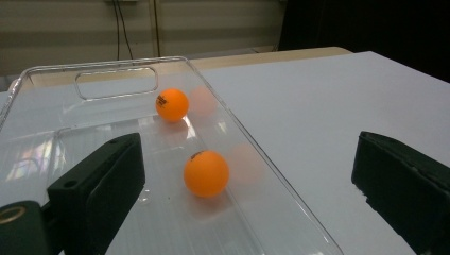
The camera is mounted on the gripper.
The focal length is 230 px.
Width of the orange ball seen at (207, 172) greater than 0.74 inches?
(A) No
(B) Yes
B
